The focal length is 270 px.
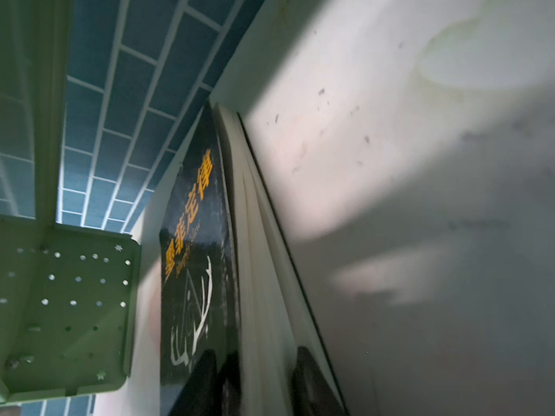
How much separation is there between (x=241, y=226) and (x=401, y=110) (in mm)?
75

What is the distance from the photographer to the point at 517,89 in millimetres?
74

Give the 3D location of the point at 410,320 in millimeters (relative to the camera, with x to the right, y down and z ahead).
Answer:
(37, 30, 80)

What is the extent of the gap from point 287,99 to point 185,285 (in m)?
0.120

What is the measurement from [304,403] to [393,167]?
74 millimetres

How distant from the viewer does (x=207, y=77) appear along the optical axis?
11.40 inches

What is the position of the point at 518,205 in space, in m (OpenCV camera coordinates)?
(0.056, -0.001, 0.069)

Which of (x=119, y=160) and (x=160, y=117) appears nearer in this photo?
(x=160, y=117)

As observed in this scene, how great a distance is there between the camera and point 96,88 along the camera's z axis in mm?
278

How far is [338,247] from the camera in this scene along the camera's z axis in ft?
0.346

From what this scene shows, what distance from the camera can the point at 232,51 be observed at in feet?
0.889

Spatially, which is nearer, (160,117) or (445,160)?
(445,160)

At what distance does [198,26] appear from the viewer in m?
0.245

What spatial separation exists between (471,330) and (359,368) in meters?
0.035

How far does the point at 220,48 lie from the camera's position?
0.871 feet

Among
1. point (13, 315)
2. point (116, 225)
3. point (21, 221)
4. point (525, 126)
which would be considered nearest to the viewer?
point (525, 126)

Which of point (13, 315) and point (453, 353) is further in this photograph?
point (13, 315)

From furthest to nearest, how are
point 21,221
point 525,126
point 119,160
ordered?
1. point 119,160
2. point 21,221
3. point 525,126

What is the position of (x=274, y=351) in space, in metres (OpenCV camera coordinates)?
(-0.001, 0.046, 0.090)

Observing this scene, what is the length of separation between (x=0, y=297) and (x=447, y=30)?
0.433 m

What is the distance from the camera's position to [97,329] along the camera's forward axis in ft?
1.049

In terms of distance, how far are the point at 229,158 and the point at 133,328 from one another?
12.37 inches

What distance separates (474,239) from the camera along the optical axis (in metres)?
0.074
